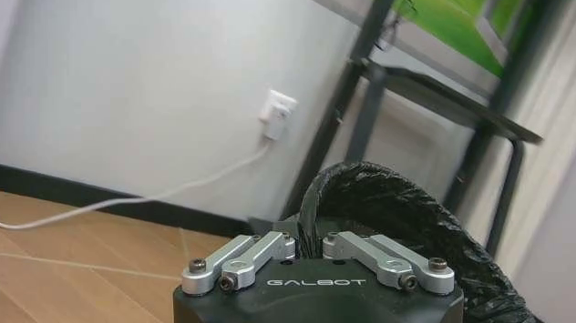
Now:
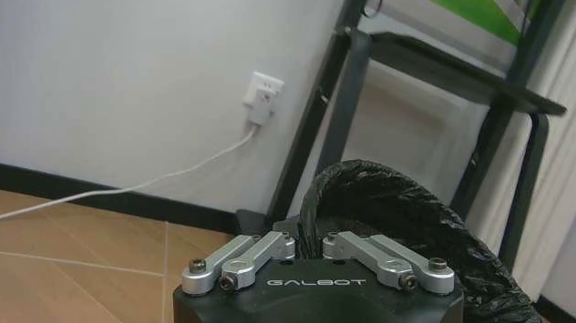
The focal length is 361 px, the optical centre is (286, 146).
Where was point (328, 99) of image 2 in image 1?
[342, 121]
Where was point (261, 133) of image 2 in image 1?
[273, 148]
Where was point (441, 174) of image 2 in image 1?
[428, 187]
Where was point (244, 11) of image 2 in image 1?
[266, 35]
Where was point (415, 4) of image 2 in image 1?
[415, 35]
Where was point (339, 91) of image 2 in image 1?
[358, 117]
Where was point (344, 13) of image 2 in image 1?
[359, 43]
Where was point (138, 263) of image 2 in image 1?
[168, 269]
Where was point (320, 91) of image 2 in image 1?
[336, 114]
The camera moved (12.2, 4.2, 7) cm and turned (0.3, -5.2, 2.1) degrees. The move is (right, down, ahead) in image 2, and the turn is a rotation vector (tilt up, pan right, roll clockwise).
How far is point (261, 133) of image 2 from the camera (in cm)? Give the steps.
Same point in image 1: (273, 148)
Lens distortion: small
Corrected for the turn = (273, 148) rotated by (-0.3, 5.2, -2.1) degrees = (306, 150)
Disparity in x = 306 - 261 = 45 px
Pixels from centre = 306 - 286 = 20 px
Depth = (focal length * move right - pixels from centre * move ahead) / disparity = (361 * 12.2 - 20 * 7) / 45 = (4404.2 - 140) / 45 = 4264.2 / 45 = 94.8 cm
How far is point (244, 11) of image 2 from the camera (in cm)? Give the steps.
Same point in image 1: (266, 35)
Lens distortion: small
Corrected for the turn = (266, 35) rotated by (-0.3, 5.2, -2.1) degrees = (295, 37)
Disparity in x = 295 - 244 = 51 px
Pixels from centre = 295 - 286 = 9 px
Depth = (focal length * move right - pixels from centre * move ahead) / disparity = (361 * 12.2 - 9 * 7) / 51 = (4404.2 - 63) / 51 = 4341.2 / 51 = 85.1 cm
